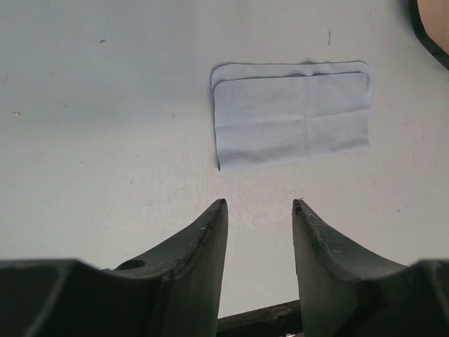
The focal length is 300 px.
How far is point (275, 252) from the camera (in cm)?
26.6
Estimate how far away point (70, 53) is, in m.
0.165
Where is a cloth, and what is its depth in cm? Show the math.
Pixel: (292, 117)
Edge pixels: (290, 65), (297, 159)
Apparent span = √((297 − 290)² + (159 − 65)²) = 94 px
True span ≈ 7.2 cm
Distance = focal length × true span / apparent span = 300 × 7.2 / 94 = 23.0 cm
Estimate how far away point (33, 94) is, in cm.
16.4
